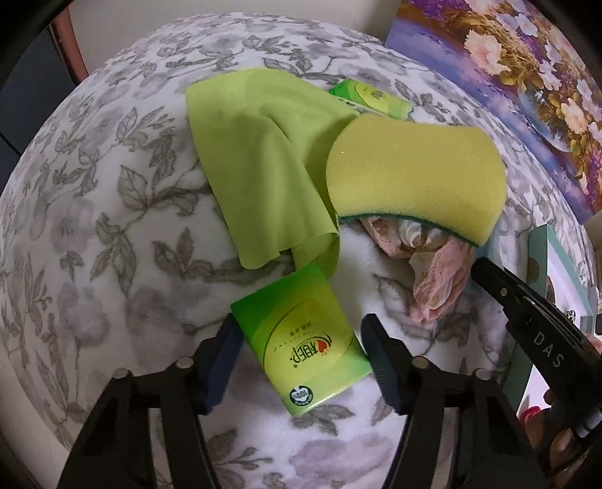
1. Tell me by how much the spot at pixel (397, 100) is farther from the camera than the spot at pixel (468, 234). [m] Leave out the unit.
0.059
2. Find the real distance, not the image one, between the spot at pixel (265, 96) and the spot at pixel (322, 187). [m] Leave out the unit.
0.099
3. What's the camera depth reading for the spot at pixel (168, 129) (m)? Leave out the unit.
0.152
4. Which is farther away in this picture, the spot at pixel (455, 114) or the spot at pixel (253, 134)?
spot at pixel (455, 114)
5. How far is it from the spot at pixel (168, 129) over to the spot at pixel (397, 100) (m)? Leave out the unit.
0.197
